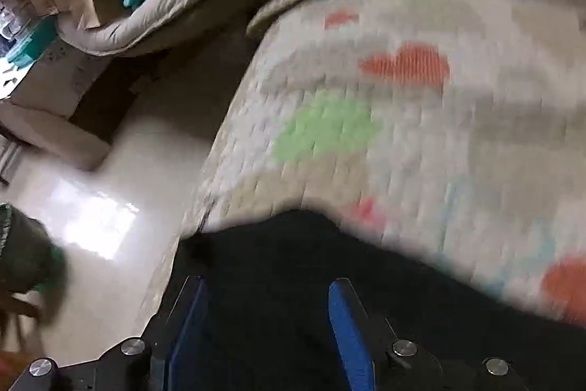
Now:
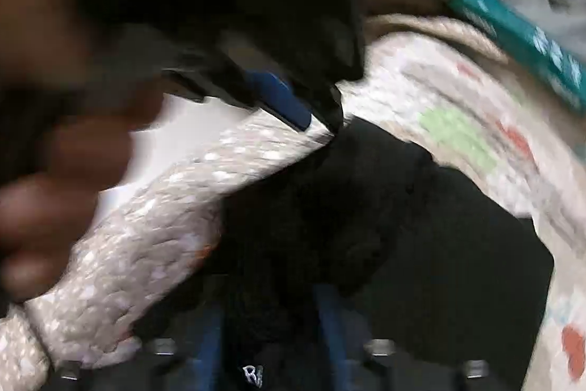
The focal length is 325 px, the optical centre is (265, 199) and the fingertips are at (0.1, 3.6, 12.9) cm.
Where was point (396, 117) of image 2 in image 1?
[251, 165]
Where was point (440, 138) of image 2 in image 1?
[297, 156]
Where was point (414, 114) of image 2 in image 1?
[269, 146]
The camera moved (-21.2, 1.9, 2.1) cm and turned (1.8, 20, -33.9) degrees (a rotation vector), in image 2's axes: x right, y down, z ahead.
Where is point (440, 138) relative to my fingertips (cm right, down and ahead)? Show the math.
Match in image 1: (297, 156)
Lens distortion: too large to triangulate
Depth by eye: about 26.2 cm
Right of the camera: about 16.0 cm
Down from the camera: about -5.6 cm
Offset = (right, down, depth) - fingertips = (16.0, -5.6, 26.2) - (0.1, 3.6, 12.9) = (15.9, -9.2, 13.3) cm
Would the fingertips close on that exact spot? no
